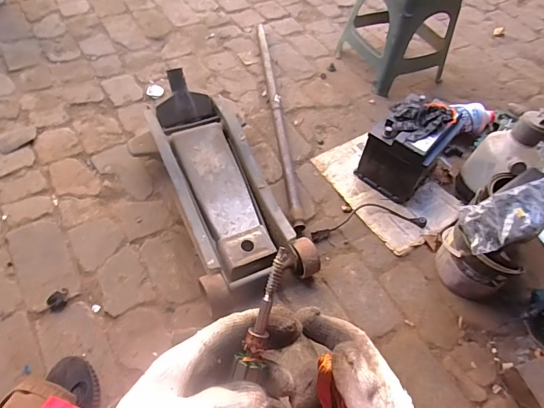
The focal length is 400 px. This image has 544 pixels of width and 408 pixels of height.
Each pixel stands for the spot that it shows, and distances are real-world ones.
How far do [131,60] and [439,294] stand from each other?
3.855 ft

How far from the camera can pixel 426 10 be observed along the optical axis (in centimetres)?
117.7

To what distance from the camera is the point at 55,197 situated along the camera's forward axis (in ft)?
3.271

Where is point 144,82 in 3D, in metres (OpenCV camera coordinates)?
(-0.407, -0.390, 1.286)

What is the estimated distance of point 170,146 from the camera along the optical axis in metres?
0.942

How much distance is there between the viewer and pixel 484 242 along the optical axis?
2.538 feet

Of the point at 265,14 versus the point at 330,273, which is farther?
the point at 265,14

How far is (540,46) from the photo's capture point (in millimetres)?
1525

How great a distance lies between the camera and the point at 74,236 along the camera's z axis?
940 mm

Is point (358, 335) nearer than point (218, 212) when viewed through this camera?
Yes

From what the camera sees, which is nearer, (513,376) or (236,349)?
(236,349)

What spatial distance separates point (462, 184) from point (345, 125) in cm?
37.9

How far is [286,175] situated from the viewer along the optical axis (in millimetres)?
1075

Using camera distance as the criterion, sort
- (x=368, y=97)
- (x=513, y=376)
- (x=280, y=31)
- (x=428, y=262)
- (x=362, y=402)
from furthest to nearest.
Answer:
(x=280, y=31) → (x=368, y=97) → (x=428, y=262) → (x=513, y=376) → (x=362, y=402)

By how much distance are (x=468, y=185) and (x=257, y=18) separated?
0.989m

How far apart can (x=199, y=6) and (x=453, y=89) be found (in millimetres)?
994

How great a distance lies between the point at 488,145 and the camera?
1.015 metres

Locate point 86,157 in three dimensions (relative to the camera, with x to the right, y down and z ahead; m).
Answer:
(-0.503, -0.127, 1.089)

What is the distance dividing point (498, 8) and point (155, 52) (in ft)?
4.651

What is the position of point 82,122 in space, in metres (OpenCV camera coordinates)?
(-0.547, -0.237, 1.162)

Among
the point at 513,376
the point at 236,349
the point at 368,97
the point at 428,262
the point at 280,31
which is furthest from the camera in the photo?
the point at 280,31

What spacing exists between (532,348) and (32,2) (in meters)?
1.885

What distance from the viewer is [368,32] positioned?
59.84 inches
